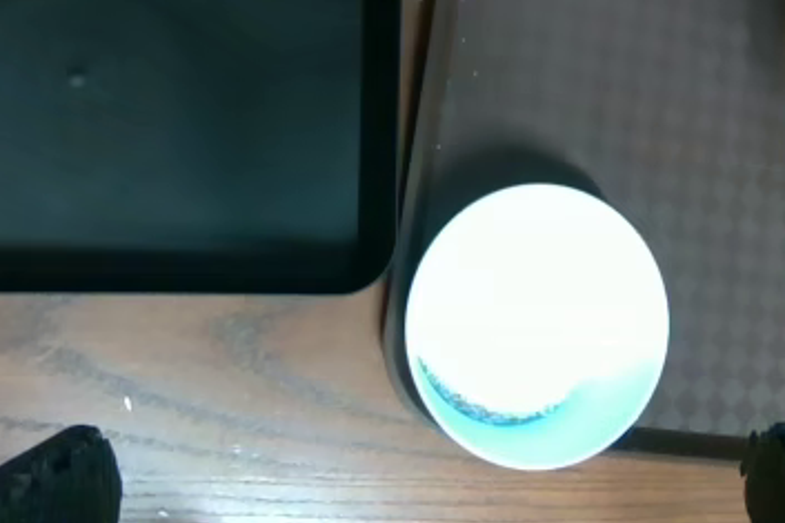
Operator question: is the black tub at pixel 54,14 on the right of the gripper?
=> No.
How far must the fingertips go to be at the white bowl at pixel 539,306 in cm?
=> 25.4 centimetres.
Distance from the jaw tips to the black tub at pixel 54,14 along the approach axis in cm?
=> 24.2 centimetres.
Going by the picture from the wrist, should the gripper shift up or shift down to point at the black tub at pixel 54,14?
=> Up.
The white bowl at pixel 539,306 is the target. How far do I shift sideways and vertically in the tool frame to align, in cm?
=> 5.3 centimetres right and 12.0 centimetres down.
